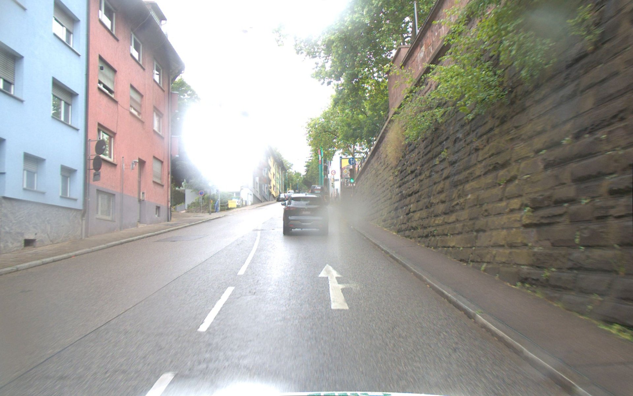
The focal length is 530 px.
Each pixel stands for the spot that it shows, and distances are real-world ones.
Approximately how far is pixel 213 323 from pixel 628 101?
218 inches

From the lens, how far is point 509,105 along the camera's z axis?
10.0 meters

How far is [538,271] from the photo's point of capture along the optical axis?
779 centimetres

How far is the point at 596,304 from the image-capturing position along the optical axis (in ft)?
20.2

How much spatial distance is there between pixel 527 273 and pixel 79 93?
17.5 m

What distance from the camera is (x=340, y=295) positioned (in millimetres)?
8576

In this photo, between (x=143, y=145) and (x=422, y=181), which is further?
(x=143, y=145)

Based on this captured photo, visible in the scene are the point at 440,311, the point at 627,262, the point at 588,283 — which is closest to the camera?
the point at 627,262

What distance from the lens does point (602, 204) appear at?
6.38 metres

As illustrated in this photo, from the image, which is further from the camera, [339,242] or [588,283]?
[339,242]

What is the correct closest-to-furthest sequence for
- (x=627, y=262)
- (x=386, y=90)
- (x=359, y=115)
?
(x=627, y=262) < (x=386, y=90) < (x=359, y=115)

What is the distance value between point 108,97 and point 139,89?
14.9 feet

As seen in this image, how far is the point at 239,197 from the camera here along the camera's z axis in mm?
68934

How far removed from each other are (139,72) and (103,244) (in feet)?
40.2

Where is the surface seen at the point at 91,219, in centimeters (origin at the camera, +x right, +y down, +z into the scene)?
(-902, 91, 2082)

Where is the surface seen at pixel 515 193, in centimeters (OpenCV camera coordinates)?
(331, -1, 910)

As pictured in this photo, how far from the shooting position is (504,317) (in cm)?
656

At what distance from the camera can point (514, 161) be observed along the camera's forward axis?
31.2ft

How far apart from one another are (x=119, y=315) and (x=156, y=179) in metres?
24.5

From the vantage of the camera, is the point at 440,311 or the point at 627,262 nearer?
the point at 627,262

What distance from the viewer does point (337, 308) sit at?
7.59 metres

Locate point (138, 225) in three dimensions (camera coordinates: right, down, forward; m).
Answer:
(-9.24, 1.47, 26.79)

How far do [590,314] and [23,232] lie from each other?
15.4 meters
